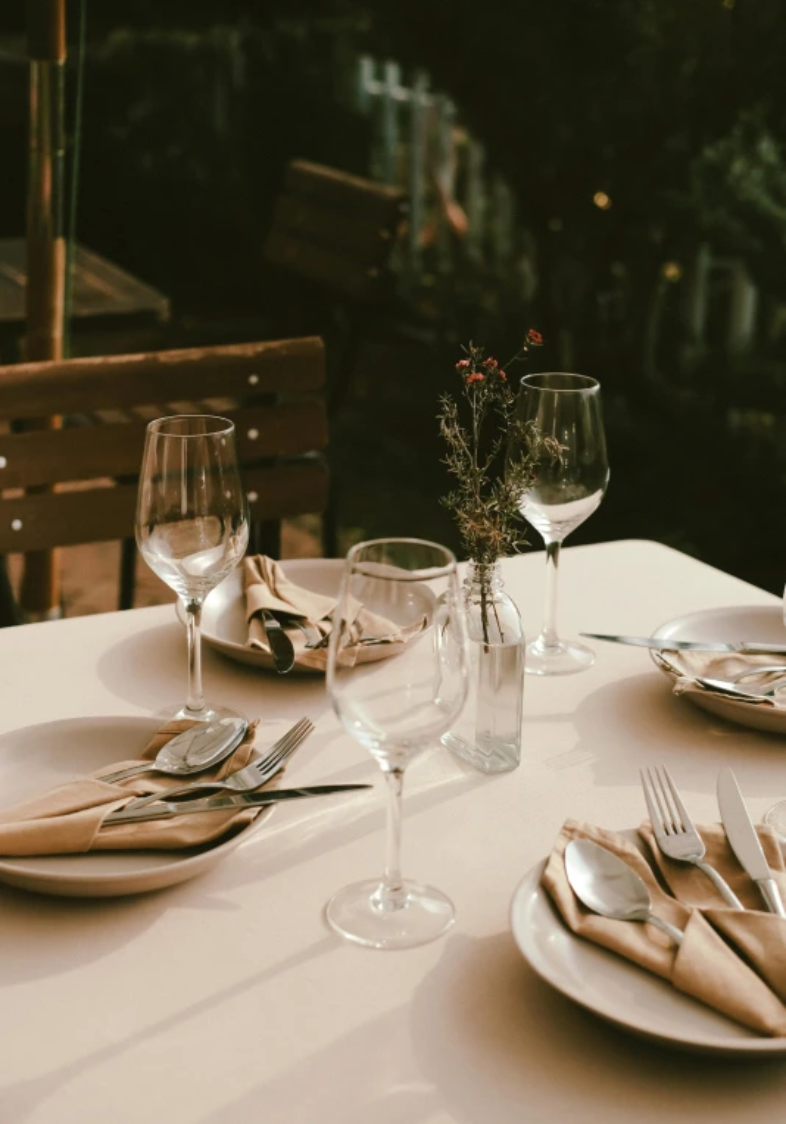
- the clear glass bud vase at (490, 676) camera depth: 1.41m
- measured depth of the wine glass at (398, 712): 1.17m
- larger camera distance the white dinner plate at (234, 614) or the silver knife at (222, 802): The white dinner plate
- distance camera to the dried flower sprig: 1.39m
